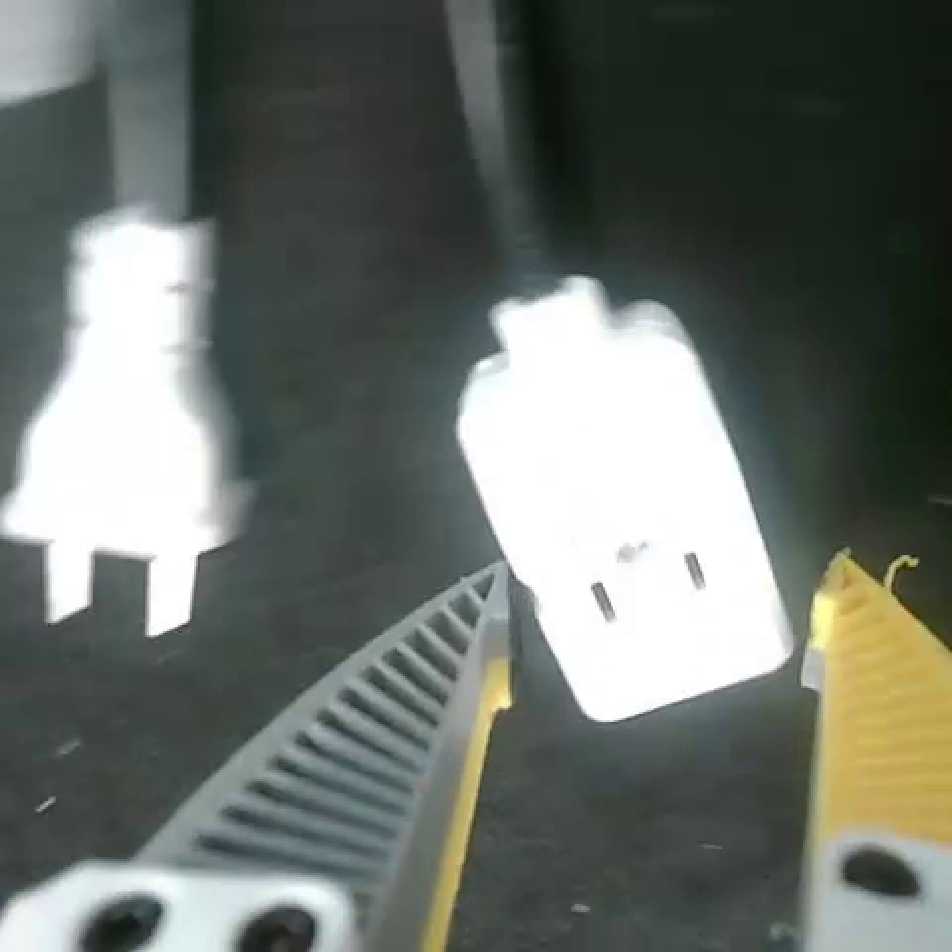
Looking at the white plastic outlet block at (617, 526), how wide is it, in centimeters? around 3.2 centimeters
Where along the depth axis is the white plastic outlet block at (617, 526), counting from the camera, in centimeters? around 11.5 centimeters
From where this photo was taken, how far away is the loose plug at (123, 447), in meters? around 0.120 meters
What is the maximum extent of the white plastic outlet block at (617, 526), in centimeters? around 5.8 centimeters
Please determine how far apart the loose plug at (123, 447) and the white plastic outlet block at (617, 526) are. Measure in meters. around 0.066 meters
